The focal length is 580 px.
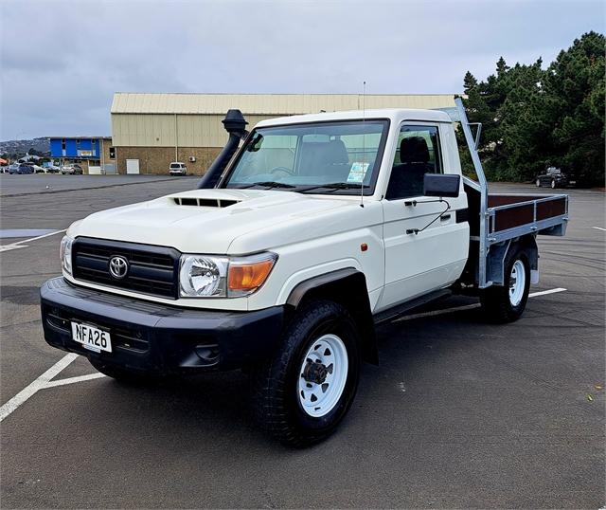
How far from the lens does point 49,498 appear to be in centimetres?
312

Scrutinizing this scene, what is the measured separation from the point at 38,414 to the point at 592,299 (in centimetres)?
676

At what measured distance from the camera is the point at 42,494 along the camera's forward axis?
124 inches

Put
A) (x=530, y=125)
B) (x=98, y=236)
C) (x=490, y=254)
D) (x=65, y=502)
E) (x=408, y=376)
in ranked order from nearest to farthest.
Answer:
(x=65, y=502) < (x=98, y=236) < (x=408, y=376) < (x=490, y=254) < (x=530, y=125)

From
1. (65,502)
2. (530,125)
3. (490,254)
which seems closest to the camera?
(65,502)

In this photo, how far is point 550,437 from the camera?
3807mm

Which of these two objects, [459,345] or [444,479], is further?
[459,345]

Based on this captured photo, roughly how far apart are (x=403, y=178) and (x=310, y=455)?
2214 millimetres

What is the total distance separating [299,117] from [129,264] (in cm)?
242

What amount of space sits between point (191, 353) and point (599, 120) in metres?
34.0

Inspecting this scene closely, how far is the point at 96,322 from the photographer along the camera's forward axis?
3.44m

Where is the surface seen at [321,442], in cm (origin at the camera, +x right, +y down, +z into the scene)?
(12, 121, 374)

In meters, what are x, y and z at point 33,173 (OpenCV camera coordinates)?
(-35.83, -10.77, 77.12)

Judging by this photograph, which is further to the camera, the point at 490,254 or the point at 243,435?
the point at 490,254

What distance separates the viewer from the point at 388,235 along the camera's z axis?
14.1 ft

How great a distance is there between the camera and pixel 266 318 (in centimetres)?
322

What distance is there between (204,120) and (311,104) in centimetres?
1258

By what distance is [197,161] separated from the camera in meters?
67.4

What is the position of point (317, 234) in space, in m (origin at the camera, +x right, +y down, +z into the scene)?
(0.09, -0.13, 3.64)

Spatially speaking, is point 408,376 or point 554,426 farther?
point 408,376

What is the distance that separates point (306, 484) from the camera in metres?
3.25

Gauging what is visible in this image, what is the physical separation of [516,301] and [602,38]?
119 ft

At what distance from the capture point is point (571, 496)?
3.15 m
